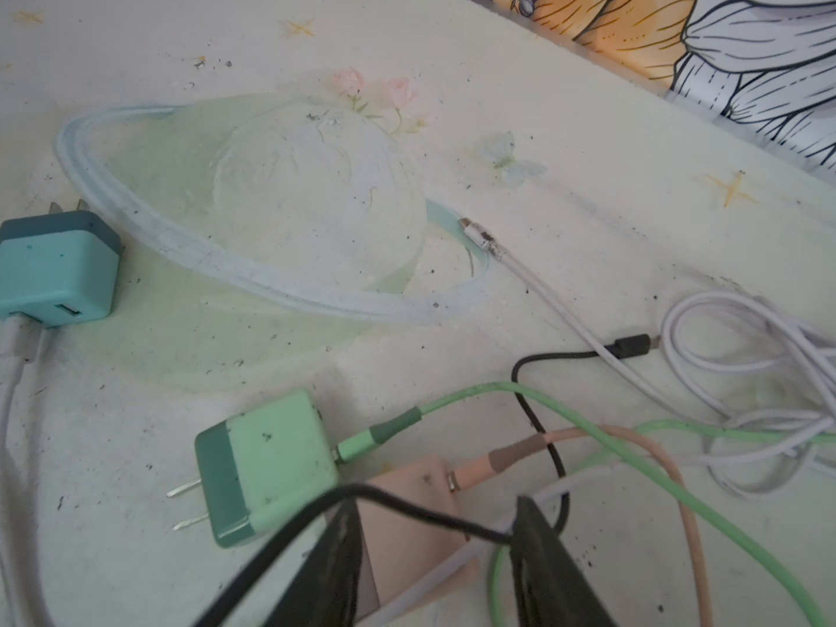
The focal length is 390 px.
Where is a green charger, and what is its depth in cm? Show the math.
Location: (269, 466)
Edges: (242, 414), (284, 522)
Apparent span = √((284 − 242)² + (522 − 414)²) = 116 px
True span ≈ 4.1 cm
Depth = focal length × true span ÷ apparent span = 390 × 4.1 ÷ 116 = 13.8 cm
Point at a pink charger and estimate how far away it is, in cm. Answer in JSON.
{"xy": [411, 523], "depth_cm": 14.1}
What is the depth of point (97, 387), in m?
0.18
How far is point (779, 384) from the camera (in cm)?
20.0
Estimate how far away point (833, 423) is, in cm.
17.6
